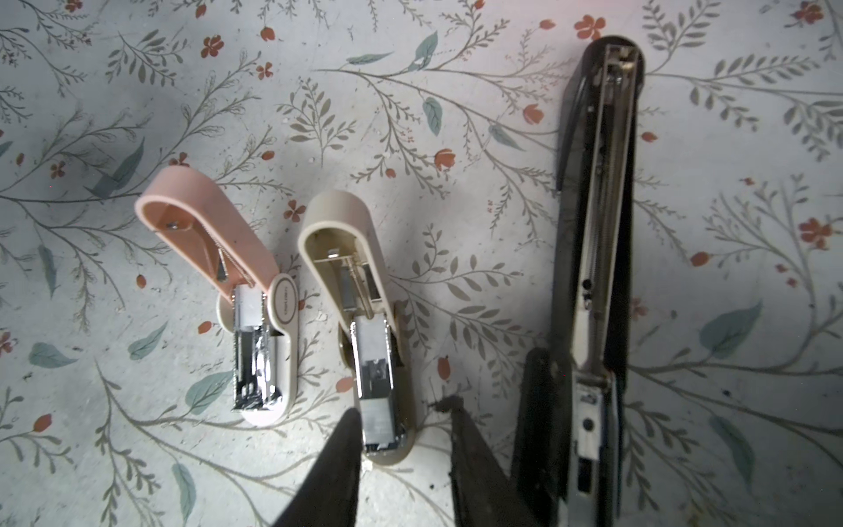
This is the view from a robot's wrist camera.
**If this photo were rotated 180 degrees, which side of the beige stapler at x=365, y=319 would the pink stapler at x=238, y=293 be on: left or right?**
Right.

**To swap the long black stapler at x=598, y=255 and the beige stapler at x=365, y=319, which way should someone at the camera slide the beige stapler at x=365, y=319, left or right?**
Right.

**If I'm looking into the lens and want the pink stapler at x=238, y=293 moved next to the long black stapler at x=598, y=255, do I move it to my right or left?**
Left.

